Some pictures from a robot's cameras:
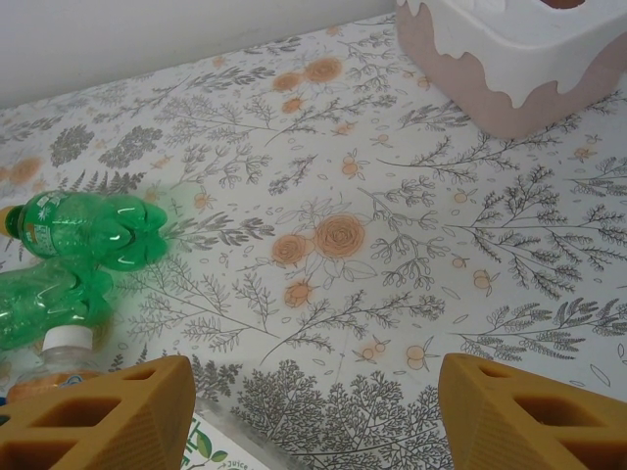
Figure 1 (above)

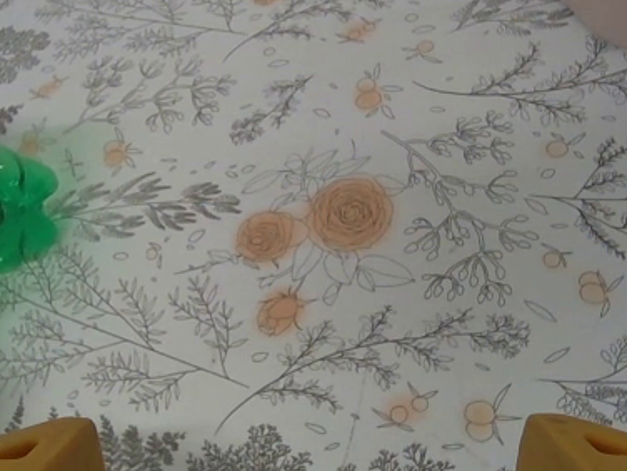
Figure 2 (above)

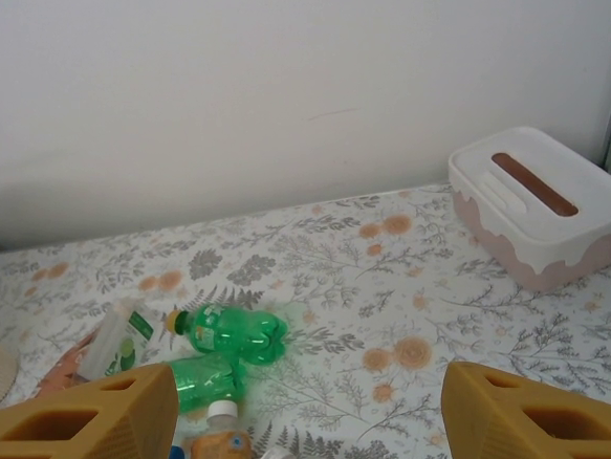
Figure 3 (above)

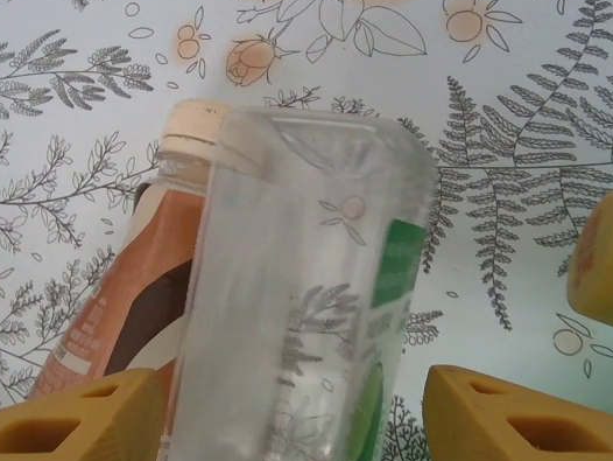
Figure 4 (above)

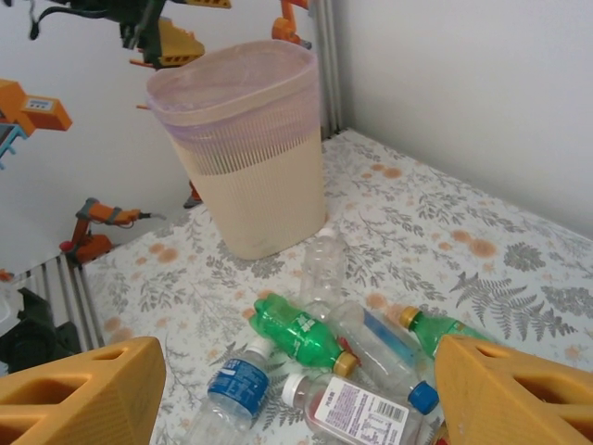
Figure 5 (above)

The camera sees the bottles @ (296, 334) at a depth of 18.5 inches.
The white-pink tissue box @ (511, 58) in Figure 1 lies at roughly 9.6 inches from the camera.
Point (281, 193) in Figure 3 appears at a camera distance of 29.0 inches.
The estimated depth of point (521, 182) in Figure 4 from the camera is 5.4 inches.
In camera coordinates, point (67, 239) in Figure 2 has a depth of 13.1 inches.
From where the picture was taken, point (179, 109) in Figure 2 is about 14.1 inches away.
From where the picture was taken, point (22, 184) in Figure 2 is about 11.9 inches away.
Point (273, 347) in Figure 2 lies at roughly 11.1 inches from the camera.
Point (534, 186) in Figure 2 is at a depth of 11.3 inches.
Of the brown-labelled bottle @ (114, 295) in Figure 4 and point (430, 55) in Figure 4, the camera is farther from point (430, 55) in Figure 4.
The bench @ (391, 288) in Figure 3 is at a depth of 20.4 inches.
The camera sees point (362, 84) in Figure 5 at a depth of 36.4 inches.
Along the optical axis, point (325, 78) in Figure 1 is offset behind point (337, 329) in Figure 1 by 5.1 inches.
